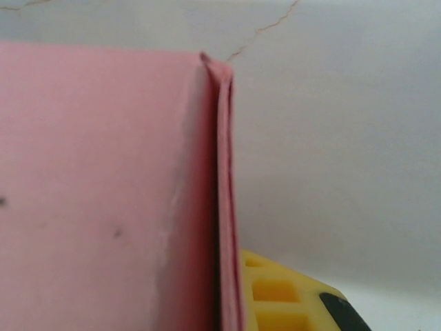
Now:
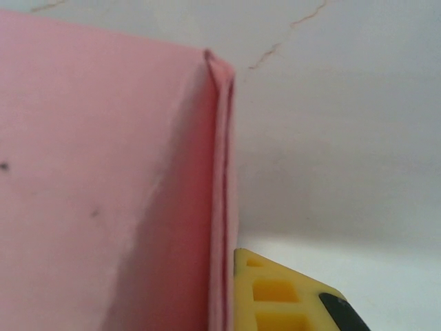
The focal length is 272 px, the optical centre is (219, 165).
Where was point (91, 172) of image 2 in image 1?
[61, 149]
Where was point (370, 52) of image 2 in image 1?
[324, 58]
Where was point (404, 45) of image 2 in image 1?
[353, 54]
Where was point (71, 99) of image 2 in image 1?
[52, 83]
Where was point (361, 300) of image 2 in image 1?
hidden
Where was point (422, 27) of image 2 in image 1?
[368, 41]
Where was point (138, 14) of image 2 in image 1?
[123, 14]
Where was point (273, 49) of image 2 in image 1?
[239, 51]
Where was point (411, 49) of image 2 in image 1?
[359, 58]
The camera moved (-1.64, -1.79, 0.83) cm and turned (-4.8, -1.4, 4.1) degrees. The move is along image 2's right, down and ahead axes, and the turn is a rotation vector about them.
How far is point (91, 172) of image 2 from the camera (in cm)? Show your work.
In image 1: (61, 149)
Lens distortion: small
With the camera's turn undone = (61, 149) rotated by (4.8, 1.4, -4.1) degrees = (67, 137)
Parallax in y = 137 - 172 = -35 px
Pixels from centre = 137 - 165 = -28 px
Depth = (focal length · move down - pixels from centre · move ahead) / parallax = (272 · (-1.79) - (-28) · 0.83) / (-35) = (-486.88 - (-23.24)) / (-35) = -463.64 / (-35) = 13.2 cm
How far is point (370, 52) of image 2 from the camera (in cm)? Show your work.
In image 1: (324, 58)
Lens distortion: small
With the camera's turn undone = (324, 58) rotated by (4.8, 1.4, -4.1) degrees = (327, 22)
Parallax in x = 327 - 370 = -43 px
Pixels from centre = 327 - 219 = 108 px
Depth = (focal length · move right - pixels from centre · move ahead) / parallax = (272 · (-1.64) - 108 · 0.83) / (-43) = (-446.08 - 89.64) / (-43) = -535.72 / (-43) = 12.5 cm
